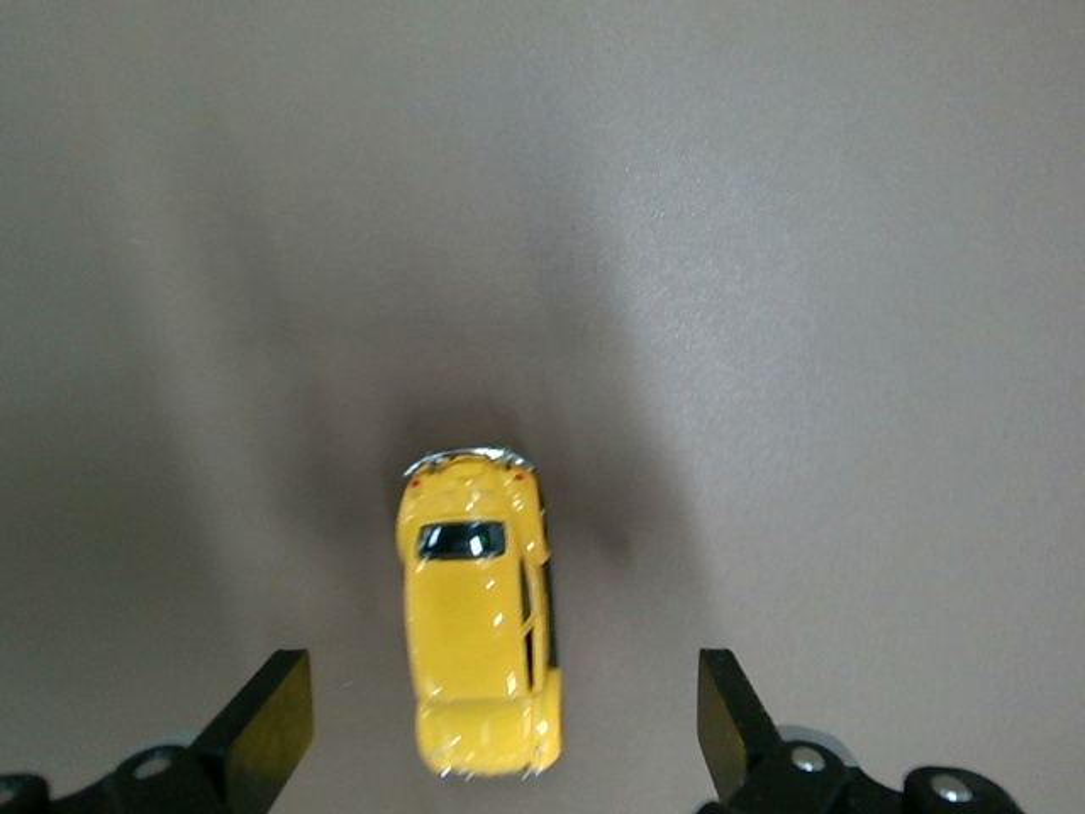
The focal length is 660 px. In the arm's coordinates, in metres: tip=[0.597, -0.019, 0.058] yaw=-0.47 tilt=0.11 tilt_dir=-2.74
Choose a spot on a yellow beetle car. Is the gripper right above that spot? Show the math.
Yellow beetle car: pixel (480, 619)
Spot straight below the gripper: (519, 609)
Error right in the picture: about -0.011 m
Error up in the picture: about -0.002 m
Picture right, in the arm's axes = (cos(yaw), sin(yaw)) = (cos(-0.47), sin(-0.47)) = (0.892, -0.453)
Picture up, in the arm's axes = (-sin(yaw), cos(yaw)) = (0.453, 0.892)
Move = error right * picture right + error up * picture up = -0.011 * (0.892, -0.453) + (-0.002) * (0.453, 0.892) = (-0.011, 0.003) m
Target = tip + move = (0.597, -0.019) + (-0.011, 0.003) = (0.586, -0.016) m
Length of the move = sqrt((-0.011)^2 + 0.003^2) = 0.011 m
Lined up (within 0.02 m)? 0.011 < 0.02, so yes
